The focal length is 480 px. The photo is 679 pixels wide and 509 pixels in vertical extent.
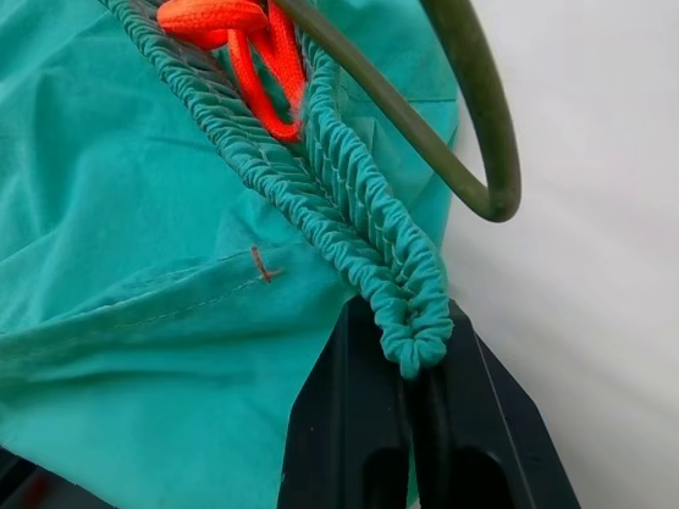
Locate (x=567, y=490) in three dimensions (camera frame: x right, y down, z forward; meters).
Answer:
(0.027, 0.028, 0.056)

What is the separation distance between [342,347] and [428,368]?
0.039ft

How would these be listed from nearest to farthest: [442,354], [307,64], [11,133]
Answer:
1. [442,354]
2. [307,64]
3. [11,133]

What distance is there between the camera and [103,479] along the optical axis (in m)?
0.122

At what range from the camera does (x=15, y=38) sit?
0.180 metres

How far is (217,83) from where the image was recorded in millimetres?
103

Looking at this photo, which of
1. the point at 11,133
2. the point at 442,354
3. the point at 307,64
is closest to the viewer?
the point at 442,354

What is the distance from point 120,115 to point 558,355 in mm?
156

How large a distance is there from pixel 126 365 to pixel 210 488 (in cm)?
3.9

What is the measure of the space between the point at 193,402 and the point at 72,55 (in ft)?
0.424

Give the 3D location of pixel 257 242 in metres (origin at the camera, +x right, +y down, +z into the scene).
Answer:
(-0.019, -0.003, 0.114)

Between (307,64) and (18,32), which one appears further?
(18,32)

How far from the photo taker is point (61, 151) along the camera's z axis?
159 millimetres

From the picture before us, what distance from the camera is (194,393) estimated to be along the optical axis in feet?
0.401

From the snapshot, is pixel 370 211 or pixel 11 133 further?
pixel 11 133

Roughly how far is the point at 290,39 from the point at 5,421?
131 mm

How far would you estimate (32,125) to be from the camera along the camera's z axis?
160 millimetres

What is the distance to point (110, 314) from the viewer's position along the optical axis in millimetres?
121

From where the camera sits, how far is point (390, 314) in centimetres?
7.0

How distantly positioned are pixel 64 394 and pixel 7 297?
3.4 centimetres

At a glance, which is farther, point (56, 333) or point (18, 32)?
point (18, 32)

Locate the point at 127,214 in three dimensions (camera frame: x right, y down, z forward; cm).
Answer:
(-6.2, -1.2, 14.2)

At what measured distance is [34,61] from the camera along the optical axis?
172mm
